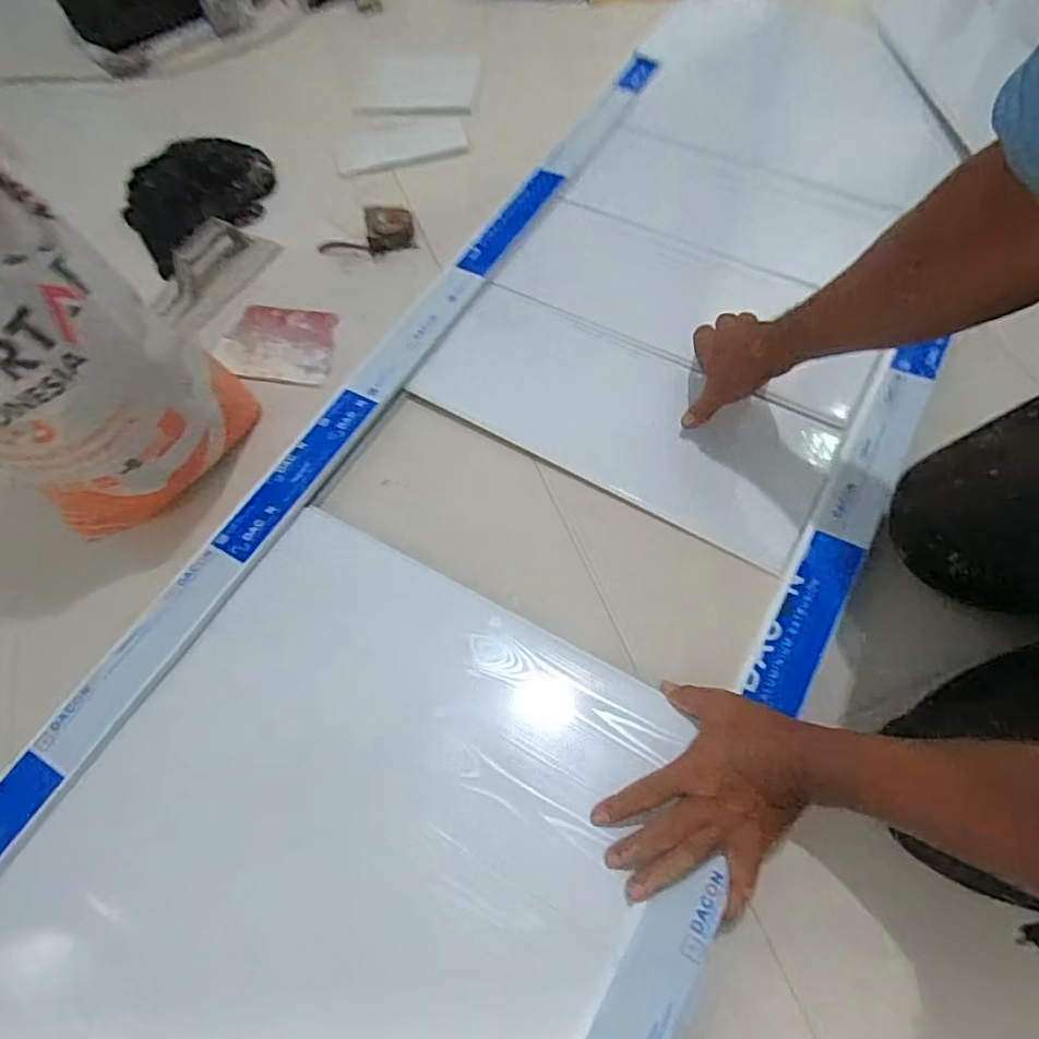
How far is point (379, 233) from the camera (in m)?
0.91
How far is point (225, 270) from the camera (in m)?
0.87
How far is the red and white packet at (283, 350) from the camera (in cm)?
86.1
